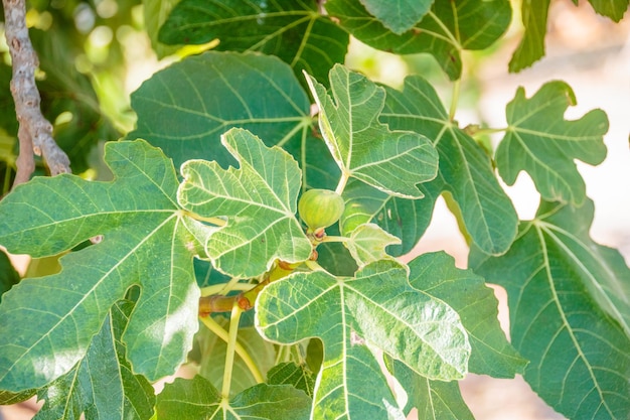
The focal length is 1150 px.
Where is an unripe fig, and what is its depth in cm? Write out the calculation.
Position in the image: (320, 207)
Opposite edges: (298, 212), (343, 203)
Apparent size = sqrt((343 - 298)^2 + (212 - 203)^2) = 46 px
Real size ≈ 2.3 cm
Depth = focal length * real size / apparent size = 1150 * 2.3 / 46 = 57.5 cm
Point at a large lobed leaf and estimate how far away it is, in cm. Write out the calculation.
Position in the image: (230, 104)
Opposite edges: (136, 92), (323, 142)
Apparent size = sqrt((323 - 136)^2 + (142 - 92)^2) = 194 px
Real size ≈ 12.2 cm
Depth = focal length * real size / apparent size = 1150 * 12.2 / 194 = 72.3 cm
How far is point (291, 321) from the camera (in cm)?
56.4
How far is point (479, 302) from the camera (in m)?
0.620
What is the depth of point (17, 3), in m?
0.665
